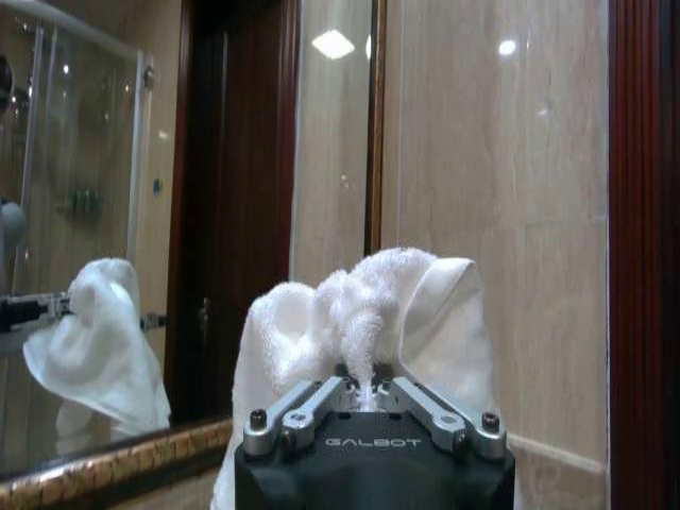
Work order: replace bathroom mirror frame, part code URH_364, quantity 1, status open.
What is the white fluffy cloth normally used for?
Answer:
Drying hands or the body
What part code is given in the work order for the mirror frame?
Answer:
The part code is URH_364.
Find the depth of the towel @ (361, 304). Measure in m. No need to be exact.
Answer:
around 0.19 meters
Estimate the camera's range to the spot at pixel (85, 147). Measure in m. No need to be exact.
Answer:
around 1.76 meters
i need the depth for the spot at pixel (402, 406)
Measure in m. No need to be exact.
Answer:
around 0.15 meters
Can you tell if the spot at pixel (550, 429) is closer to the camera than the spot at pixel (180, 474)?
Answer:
no
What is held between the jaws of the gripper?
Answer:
A white towel
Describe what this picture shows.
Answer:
A black and silver robot gripper holds up a white towel in a bathroom with beige tiled walls, beside a framed mirror that reflects the towel and a glass shower.
